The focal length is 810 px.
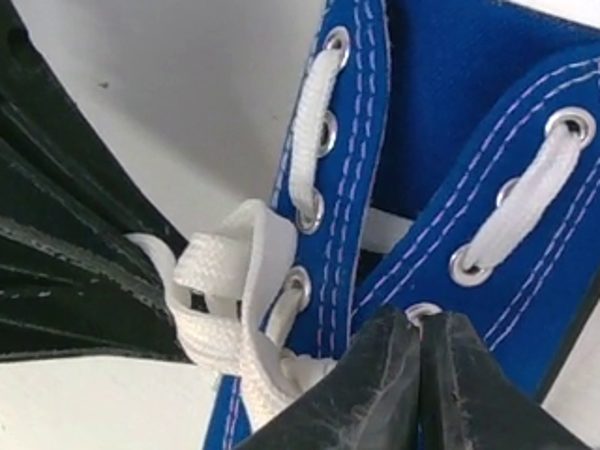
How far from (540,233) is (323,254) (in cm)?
4.4

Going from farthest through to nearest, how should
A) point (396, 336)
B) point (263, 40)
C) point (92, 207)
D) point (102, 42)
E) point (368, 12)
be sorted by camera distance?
point (102, 42) > point (263, 40) > point (92, 207) > point (368, 12) > point (396, 336)

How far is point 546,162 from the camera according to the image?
0.150 metres

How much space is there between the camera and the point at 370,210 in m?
0.164

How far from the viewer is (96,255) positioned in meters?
0.183

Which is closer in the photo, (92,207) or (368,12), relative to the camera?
(368,12)

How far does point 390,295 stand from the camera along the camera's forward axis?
164 mm

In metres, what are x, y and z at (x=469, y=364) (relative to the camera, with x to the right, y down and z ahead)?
(0.024, 0.020, 0.111)

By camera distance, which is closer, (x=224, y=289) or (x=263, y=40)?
(x=224, y=289)

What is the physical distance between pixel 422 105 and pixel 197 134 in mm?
100

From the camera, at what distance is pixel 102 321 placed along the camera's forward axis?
201mm

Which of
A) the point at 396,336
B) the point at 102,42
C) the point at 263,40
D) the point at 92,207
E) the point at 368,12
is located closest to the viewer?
the point at 396,336

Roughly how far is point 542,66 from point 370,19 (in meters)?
0.035

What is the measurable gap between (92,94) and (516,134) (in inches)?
5.99

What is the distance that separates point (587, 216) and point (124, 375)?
7.23 inches

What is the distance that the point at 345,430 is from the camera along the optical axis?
0.090 metres

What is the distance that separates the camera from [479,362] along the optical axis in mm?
112

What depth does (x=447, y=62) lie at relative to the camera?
0.154 m

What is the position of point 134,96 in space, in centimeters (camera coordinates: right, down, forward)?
(-4.8, -3.8, 25.3)

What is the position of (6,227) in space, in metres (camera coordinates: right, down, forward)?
(-0.058, 0.001, 0.173)

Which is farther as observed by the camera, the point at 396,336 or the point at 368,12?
the point at 368,12

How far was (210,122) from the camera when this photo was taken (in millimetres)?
240
